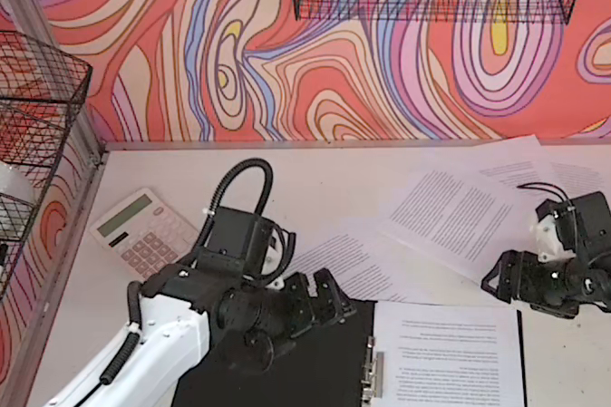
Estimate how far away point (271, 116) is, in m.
1.225
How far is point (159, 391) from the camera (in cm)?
53.7
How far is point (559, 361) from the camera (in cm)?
95.7
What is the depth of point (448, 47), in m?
1.132
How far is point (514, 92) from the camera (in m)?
1.206
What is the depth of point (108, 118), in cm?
122.0
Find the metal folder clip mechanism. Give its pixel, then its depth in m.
(374, 381), 0.921 m
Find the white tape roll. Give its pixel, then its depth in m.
(6, 177), 0.751 m
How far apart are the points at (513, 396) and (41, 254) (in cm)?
78.5
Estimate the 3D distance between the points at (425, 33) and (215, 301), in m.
0.681
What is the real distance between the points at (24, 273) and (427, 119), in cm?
73.1
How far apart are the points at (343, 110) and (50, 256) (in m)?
0.563
